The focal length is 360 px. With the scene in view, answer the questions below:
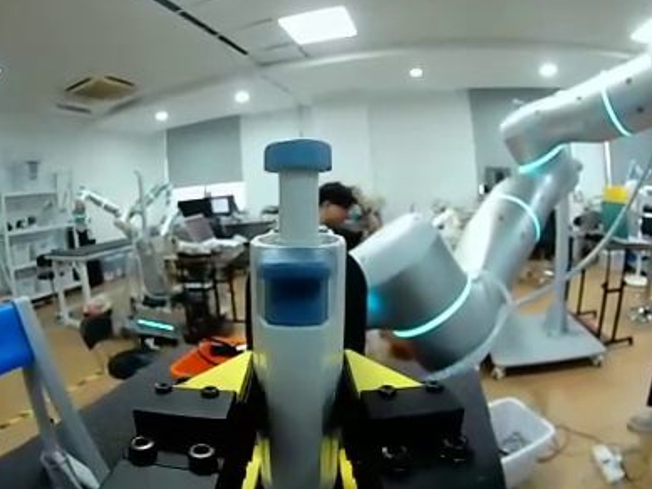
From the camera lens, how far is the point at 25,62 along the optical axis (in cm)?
206.0

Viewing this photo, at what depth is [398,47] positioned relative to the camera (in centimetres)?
327.3

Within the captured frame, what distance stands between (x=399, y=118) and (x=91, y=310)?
470.7 centimetres

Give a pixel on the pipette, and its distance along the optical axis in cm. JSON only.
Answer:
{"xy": [295, 324], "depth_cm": 7.9}

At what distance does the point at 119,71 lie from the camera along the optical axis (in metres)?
2.975

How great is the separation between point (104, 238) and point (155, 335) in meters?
3.073

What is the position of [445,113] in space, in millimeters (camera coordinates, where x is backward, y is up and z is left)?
(-4907, 1947, -1829)

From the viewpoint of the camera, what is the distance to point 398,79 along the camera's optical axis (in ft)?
14.124

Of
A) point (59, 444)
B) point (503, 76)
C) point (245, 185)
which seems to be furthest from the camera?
point (245, 185)

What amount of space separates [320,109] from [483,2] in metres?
3.207

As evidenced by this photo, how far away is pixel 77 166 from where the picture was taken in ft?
13.882

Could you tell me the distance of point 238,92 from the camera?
4.314 metres

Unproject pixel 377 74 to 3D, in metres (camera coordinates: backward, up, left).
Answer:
(-4.057, 2.106, -0.684)

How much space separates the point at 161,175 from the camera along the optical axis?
609.5 cm

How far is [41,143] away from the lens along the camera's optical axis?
11.684 feet

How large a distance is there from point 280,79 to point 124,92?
200.1 cm

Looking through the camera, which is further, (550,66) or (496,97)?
(496,97)

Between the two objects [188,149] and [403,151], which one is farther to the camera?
[188,149]
